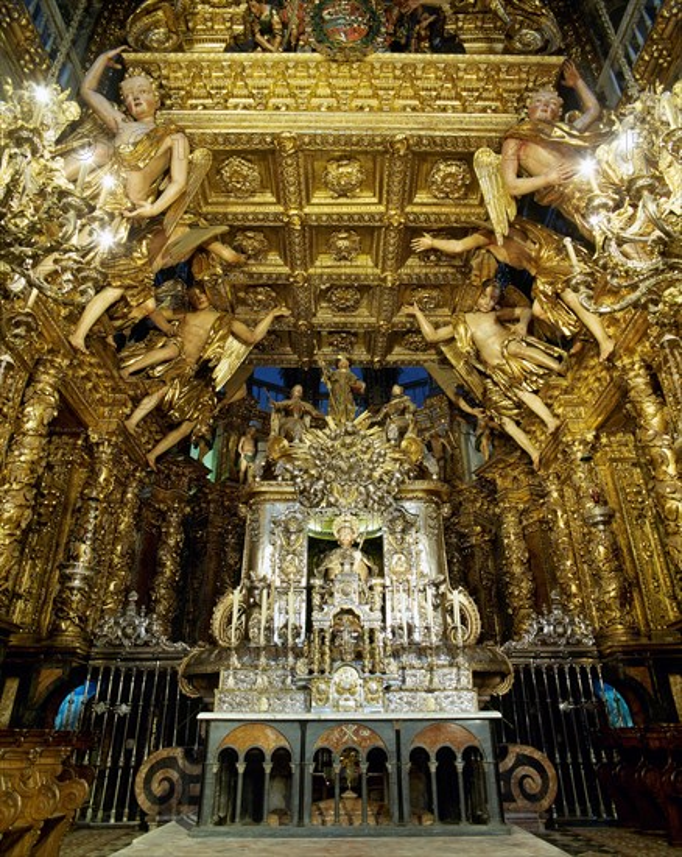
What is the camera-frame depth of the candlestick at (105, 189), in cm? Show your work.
Edge pixels: (110, 174), (101, 208)
Real size across the view: about 32.3 cm
Size in the image = sqrt((110 - 101)^2 + (208 - 174)^2) = 35 px
Focal length: about 580 px
Depth = focal length * real size / size in the image = 580 * 32.3 / 35 = 535.3 cm
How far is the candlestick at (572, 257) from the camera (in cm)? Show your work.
Edge pixels: (566, 236), (579, 271)
Real size across the view: about 28.5 cm
Size in the image = sqrt((579 - 566)^2 + (271 - 236)^2) = 37 px
Depth = focal length * real size / size in the image = 580 * 28.5 / 37 = 446.8 cm
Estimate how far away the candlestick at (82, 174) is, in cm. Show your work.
Edge pixels: (87, 161), (78, 190)
Real size across the view: about 23.7 cm
Size in the image = sqrt((87 - 78)^2 + (190 - 161)^2) = 30 px
Depth = focal length * real size / size in the image = 580 * 23.7 / 30 = 458.2 cm
